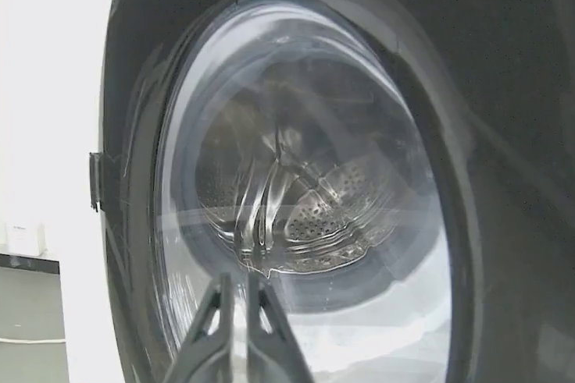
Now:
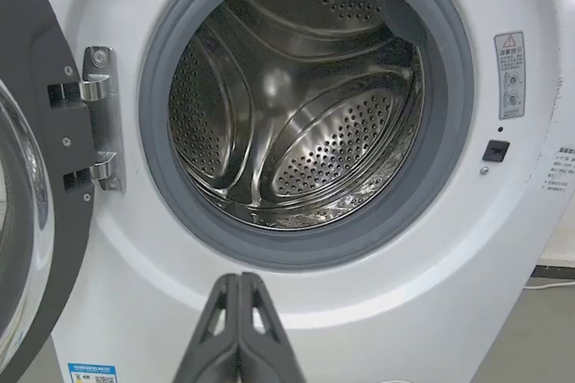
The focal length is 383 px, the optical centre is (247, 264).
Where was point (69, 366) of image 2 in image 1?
out of view
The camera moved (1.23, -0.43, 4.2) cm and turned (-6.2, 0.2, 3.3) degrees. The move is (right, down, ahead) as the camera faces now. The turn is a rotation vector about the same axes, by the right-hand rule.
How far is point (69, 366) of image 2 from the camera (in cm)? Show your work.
Match in image 1: out of view, so can't triangulate
Depth by eye ≈ 54.8 cm
